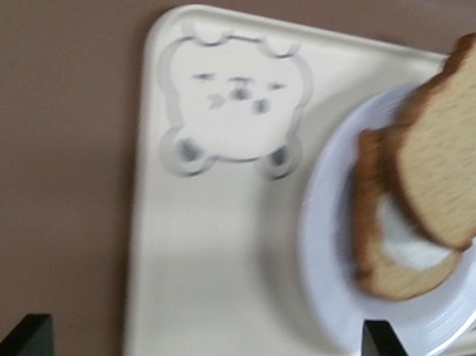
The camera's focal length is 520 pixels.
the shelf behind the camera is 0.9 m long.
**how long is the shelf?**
the shelf is 0.9 m long.

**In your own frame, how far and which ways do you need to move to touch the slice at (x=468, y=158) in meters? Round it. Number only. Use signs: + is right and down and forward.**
[0.18, -0.04, 0.22]

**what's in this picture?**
a plate with bread slices and something white between them sits on a pale tray with a cartoon animal face, on a brown surface.

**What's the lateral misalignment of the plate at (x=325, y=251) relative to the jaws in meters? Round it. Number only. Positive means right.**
0.07

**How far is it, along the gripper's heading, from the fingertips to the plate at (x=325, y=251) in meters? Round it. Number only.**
0.23

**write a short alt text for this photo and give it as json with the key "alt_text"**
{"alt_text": "slices of bread on a plate, sitting on a pale tray with a cartoon animal on it"}

